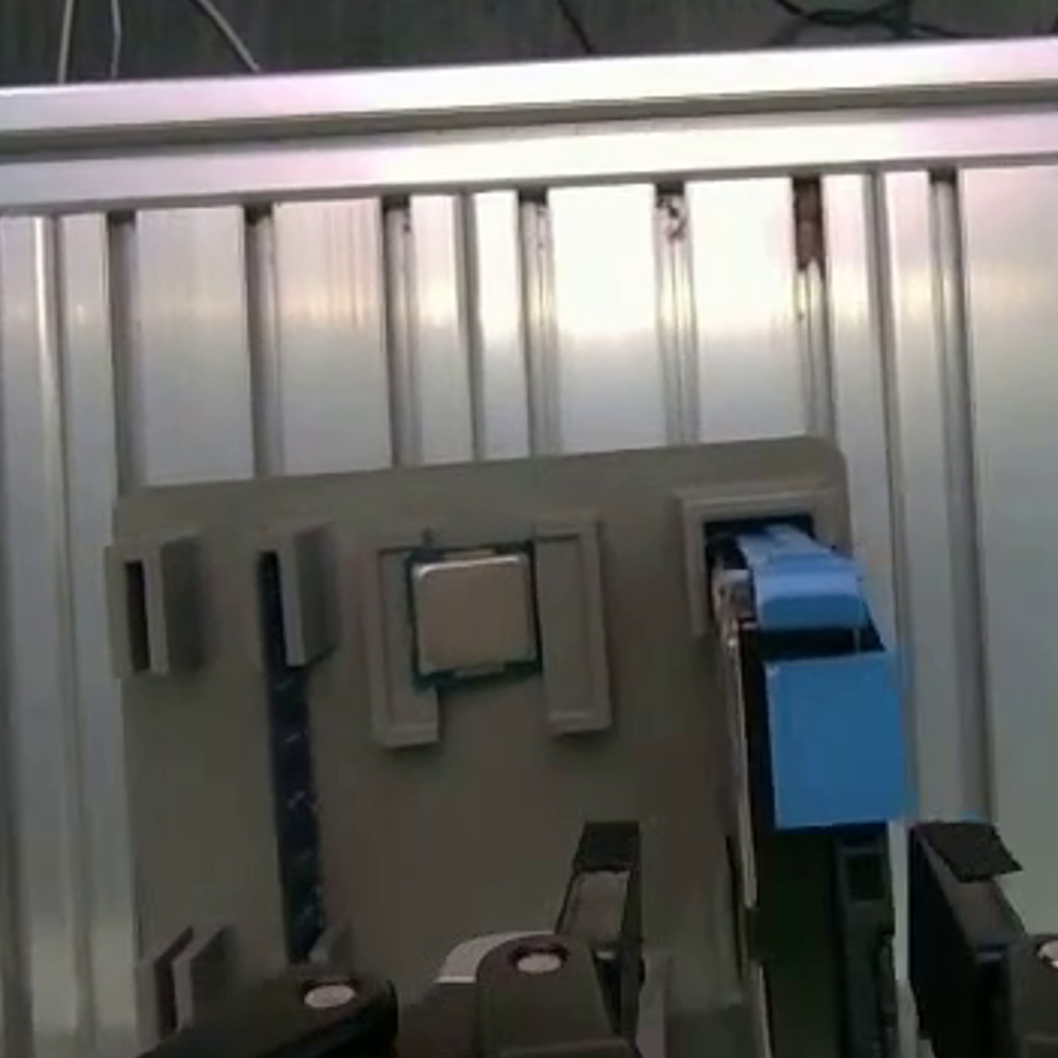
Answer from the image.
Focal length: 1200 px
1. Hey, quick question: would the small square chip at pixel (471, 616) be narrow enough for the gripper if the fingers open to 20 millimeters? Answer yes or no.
no
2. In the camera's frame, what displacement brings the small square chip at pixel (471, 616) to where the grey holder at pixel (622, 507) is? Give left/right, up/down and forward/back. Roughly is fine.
40 millimeters to the right, 29 millimeters up and 10 millimeters forward
